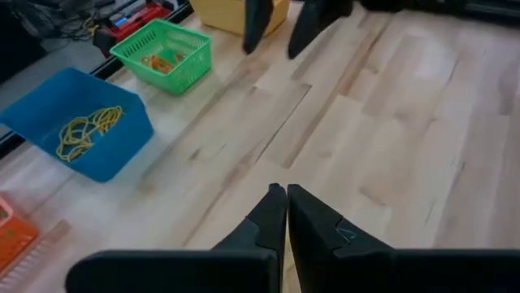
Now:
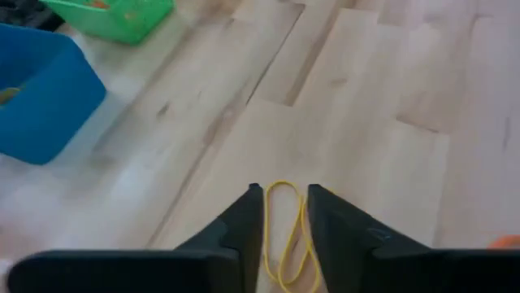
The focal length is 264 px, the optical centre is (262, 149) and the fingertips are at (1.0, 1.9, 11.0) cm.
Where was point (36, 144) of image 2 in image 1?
[104, 168]
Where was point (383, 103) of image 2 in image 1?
[352, 177]
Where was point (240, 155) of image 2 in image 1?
[246, 201]
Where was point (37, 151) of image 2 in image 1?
[102, 172]
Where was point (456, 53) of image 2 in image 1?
[411, 147]
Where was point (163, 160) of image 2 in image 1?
[192, 194]
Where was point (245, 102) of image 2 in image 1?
[255, 160]
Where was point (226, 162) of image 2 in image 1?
[236, 205]
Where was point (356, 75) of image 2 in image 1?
[337, 151]
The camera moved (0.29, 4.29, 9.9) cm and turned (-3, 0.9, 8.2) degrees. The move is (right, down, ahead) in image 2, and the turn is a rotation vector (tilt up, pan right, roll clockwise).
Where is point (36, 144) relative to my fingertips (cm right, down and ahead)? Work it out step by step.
Match in image 1: (104, 168)
Lens distortion: small
Without the rotation = (104, 168) rotated by (3, -0.9, -8.2) degrees = (102, 177)
Disparity in x = 102 − 36 = 66 px
Pixels from centre = 102 − 262 = -160 px
Depth = (focal length × move right − pixels from centre × move ahead) ÷ disparity = (264 × 0.29 − (-160) × 9.9) ÷ 66 = (76.56 − (-1584)) ÷ 66 = 1660.56 ÷ 66 = 25.2 cm
Right of the camera ≈ -21.8 cm
Down from the camera ≈ -0.4 cm
Offset = (right, down, depth) − fingertips = (-21.8, -0.4, 25.2) − (1.0, 1.9, 11.0) = (-22.8, -2.3, 14.2) cm
Would closing now pinch that exact spot? no
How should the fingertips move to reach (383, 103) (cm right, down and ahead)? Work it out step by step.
Match in image 1: (352, 177)
Lens distortion: small
Without the rotation = (352, 177) rotated by (3, -0.9, -8.2) degrees = (349, 150)
Disparity in y = 150 − 103 = 47 px
Pixels from centre = 150 − 149 = 1 px
Depth = (focal length × move down − pixels from centre × move ahead) ÷ disparity = (264 × 4.29 − 1 × 9.9) ÷ 47 = (1132.56 − 9.9) ÷ 47 = 1122.66 ÷ 47 = 23.9 cm
Right of the camera = (x − centre x) × depth ÷ focal length = (383 − 262) × 23.9 ÷ 264 = 11.0 cm
Down from the camera = (y − centre y) × depth ÷ focal length = (103 − 149) × 23.9 ÷ 264 = -4.2 cm
Offset = (right, down, depth) − fingertips = (11.0, -4.2, 23.9) − (1.0, 1.9, 11.0) = (10.0, -6.1, 12.9) cm
Would closing now pinch that exact spot? no
